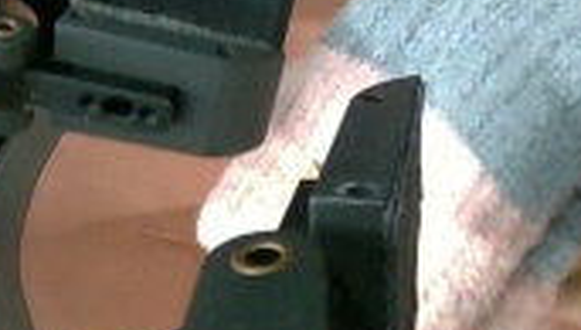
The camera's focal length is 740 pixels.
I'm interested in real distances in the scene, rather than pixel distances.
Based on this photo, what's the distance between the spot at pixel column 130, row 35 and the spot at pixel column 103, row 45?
5 millimetres
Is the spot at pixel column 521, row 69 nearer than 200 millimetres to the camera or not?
yes
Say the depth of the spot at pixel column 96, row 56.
139 millimetres
